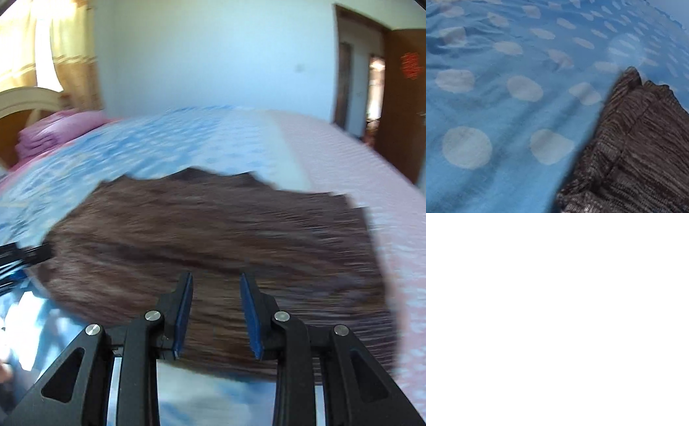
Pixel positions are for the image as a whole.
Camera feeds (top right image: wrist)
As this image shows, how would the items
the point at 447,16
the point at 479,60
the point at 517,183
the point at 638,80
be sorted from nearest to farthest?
the point at 517,183
the point at 479,60
the point at 447,16
the point at 638,80

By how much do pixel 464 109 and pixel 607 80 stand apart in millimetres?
151

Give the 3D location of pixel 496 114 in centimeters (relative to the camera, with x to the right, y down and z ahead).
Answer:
(-4.0, 0.4, 15.1)

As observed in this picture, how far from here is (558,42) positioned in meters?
0.265

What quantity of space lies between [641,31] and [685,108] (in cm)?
26.1

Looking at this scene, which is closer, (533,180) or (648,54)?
(533,180)

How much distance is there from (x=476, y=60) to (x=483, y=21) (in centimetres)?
7.1

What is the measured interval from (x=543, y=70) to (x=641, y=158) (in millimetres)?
116

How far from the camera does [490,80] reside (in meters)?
0.172

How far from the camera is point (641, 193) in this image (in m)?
0.129

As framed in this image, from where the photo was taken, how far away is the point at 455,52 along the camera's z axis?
17.7 centimetres

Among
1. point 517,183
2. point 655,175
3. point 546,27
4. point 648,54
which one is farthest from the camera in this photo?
point 648,54

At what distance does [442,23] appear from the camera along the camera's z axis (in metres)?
0.196

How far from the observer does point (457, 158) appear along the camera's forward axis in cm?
11.6

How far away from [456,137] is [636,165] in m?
0.112

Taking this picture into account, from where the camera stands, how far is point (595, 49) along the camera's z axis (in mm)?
292

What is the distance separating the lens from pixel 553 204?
116mm

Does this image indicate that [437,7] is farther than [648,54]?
No

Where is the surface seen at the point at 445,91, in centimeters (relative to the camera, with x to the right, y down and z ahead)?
(-7.5, -1.3, 14.5)

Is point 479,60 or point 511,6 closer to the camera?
point 479,60

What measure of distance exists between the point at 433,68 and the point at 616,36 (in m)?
0.295

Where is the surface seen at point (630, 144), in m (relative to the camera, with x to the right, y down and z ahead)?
(0.050, 0.026, 0.154)

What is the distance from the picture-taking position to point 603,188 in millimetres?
124
